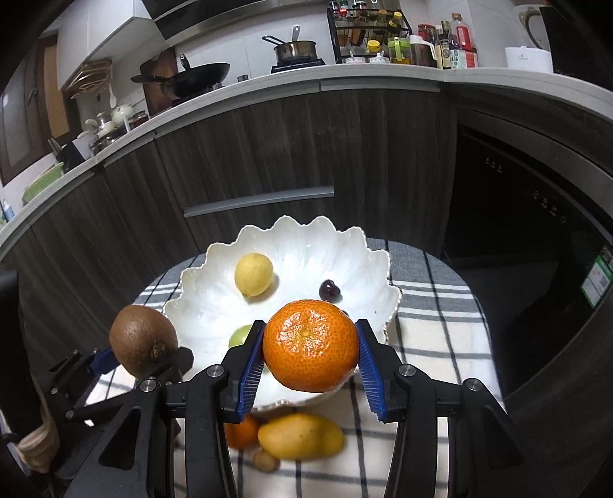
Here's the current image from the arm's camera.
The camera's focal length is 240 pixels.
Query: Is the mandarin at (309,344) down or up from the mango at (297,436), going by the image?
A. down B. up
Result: B.
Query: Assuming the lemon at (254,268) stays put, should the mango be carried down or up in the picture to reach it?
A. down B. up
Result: B.
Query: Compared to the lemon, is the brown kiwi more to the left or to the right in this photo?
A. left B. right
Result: A.
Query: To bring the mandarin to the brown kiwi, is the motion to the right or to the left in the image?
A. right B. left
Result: B.
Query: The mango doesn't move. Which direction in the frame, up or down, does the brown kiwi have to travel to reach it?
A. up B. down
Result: B.
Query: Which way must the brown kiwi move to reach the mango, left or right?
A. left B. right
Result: B.
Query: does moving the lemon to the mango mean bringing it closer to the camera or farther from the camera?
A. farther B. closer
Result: B.
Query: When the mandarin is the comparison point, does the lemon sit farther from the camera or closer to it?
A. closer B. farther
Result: B.
